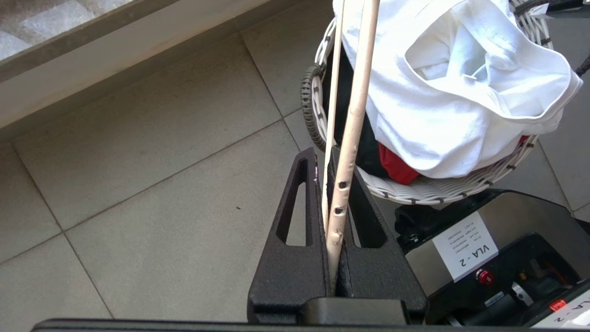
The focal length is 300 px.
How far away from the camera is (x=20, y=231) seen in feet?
2.44

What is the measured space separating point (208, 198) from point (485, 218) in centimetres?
62.4

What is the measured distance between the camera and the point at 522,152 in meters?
0.47

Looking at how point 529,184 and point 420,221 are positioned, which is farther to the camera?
point 529,184

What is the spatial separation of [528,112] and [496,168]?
0.13 meters

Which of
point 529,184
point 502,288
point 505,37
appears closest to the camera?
point 505,37

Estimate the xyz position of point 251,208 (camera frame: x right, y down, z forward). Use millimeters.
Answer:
(-115, 99, 783)

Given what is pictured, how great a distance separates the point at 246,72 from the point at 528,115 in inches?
24.00

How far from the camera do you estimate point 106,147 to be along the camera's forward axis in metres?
0.75

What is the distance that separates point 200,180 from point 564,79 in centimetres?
71.6

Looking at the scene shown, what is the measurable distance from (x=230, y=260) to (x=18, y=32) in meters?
0.61

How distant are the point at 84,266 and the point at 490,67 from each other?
0.95 meters

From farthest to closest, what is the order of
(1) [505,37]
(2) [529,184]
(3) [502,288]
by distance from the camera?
(2) [529,184], (3) [502,288], (1) [505,37]

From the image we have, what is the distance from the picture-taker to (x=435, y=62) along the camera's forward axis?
411mm

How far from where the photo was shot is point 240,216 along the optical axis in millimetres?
782

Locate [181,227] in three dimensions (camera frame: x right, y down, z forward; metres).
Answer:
(-0.294, 0.147, 0.772)

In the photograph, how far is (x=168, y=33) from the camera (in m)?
0.63

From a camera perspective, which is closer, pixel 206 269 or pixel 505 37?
pixel 505 37

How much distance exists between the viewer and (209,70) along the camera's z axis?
2.520ft

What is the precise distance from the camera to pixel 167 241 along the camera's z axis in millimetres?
771

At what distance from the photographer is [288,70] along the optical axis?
78.5cm

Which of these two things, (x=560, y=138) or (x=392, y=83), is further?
(x=560, y=138)

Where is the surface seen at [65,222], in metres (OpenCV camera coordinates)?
(-0.583, 0.131, 0.752)
